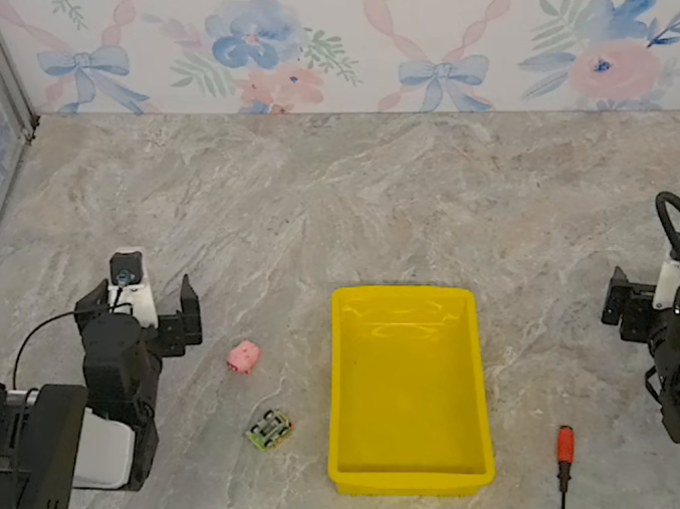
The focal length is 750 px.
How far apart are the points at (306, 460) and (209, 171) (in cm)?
47.5
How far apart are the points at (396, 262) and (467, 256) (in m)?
0.10
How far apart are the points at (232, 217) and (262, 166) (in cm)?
11.0
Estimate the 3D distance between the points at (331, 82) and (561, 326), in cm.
51.8
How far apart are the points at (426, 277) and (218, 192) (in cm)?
33.9
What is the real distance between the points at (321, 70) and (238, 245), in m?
0.32
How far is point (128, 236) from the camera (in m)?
1.09
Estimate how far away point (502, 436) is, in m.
0.90
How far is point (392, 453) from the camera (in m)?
0.89
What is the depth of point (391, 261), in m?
1.06
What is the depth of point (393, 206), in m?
1.12
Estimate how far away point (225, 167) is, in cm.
116.6
